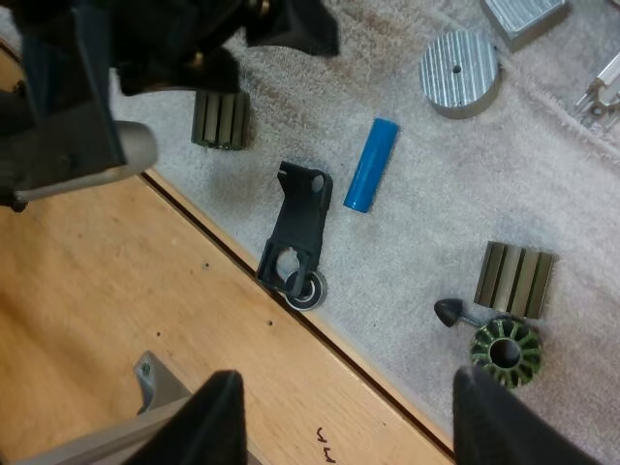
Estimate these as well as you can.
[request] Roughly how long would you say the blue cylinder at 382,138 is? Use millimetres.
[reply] close to 65 mm
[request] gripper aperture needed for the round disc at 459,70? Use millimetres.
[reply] Best guess: 48 mm.
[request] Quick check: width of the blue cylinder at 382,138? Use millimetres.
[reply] It measures about 17 mm.
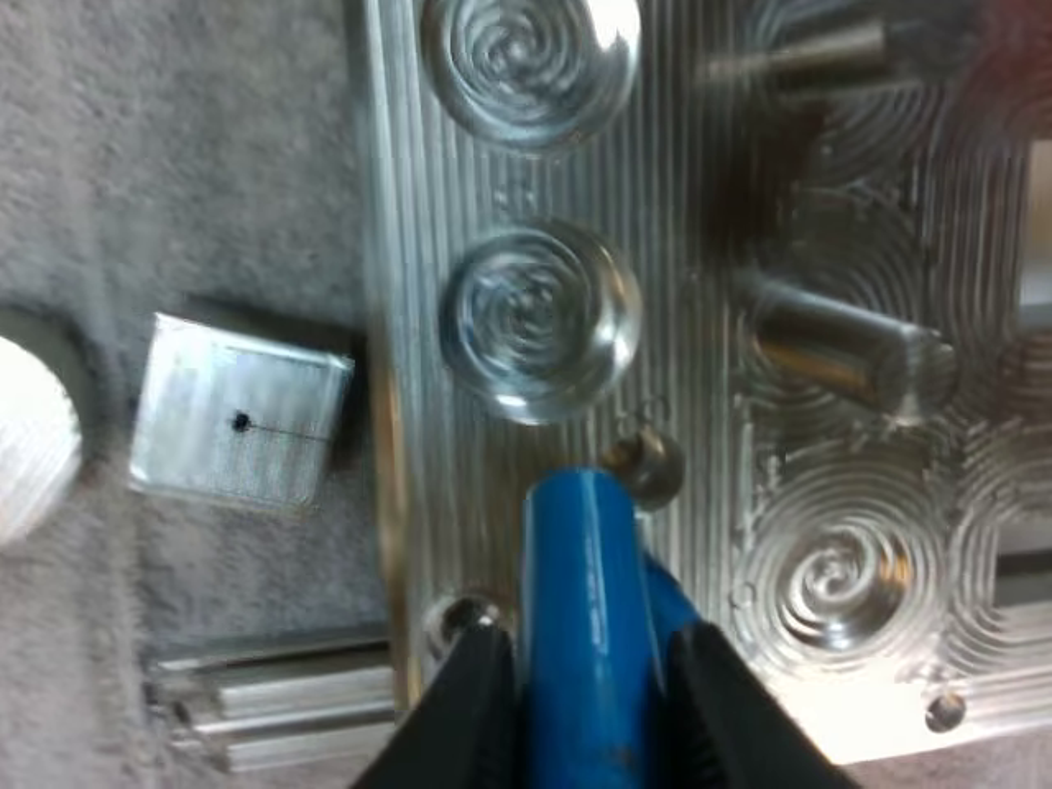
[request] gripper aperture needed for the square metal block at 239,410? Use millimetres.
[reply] Best guess: 40 mm.
